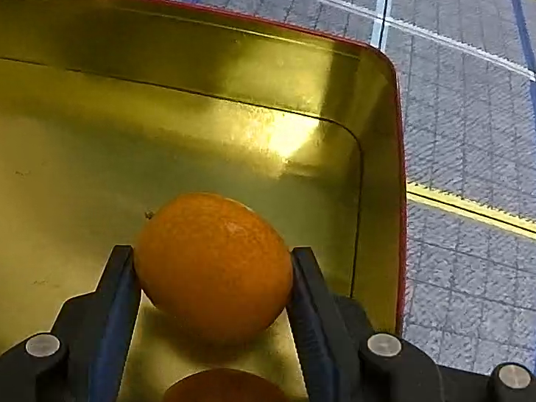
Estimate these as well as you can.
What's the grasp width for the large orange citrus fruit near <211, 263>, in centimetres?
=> 3.9 centimetres.
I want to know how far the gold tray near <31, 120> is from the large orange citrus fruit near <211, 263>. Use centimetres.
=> 12.4 centimetres.
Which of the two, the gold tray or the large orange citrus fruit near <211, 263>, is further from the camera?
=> The gold tray.
